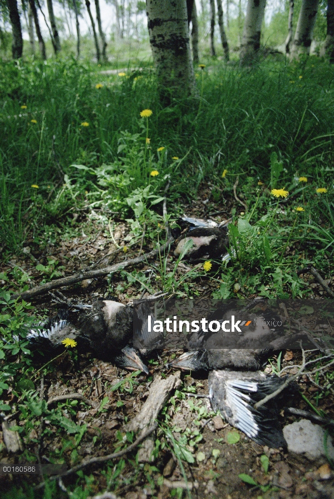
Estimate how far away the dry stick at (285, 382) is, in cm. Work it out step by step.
Edges: (304, 351), (256, 409)
True span ≈ 34.6 cm
Span in pixels = √((304 - 256)² + (409 - 351)²) = 75 px
Focal length ≈ 270 px
Depth = focal length × true span / span in pixels = 270 × 34.6 / 75 = 124.6 cm
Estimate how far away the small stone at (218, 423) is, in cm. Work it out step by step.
Edges: (215, 415), (220, 429)
True span ≈ 6.5 cm
Span in pixels = √((220 - 215)² + (429 - 415)²) = 15 px
Depth = focal length × true span / span in pixels = 270 × 6.5 / 15 = 117.0 cm
